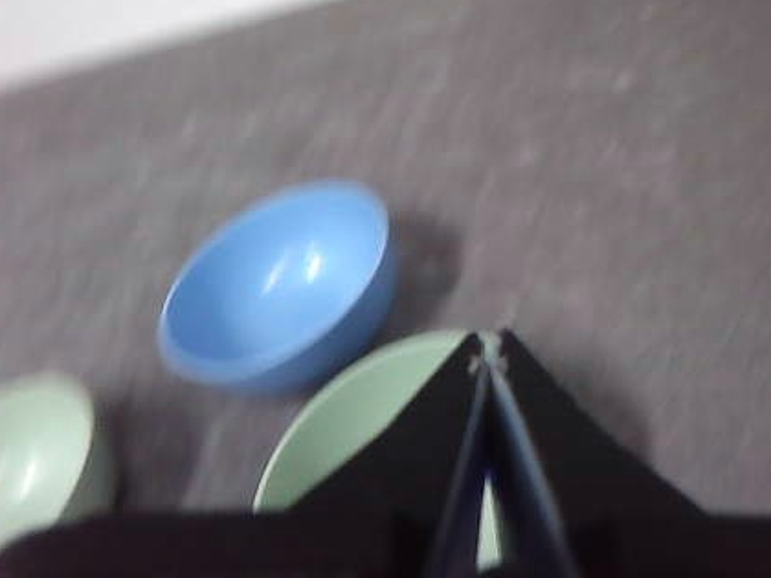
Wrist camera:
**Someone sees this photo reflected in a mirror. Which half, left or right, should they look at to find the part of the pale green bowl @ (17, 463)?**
right

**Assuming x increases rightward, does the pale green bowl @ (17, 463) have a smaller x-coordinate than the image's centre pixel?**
yes

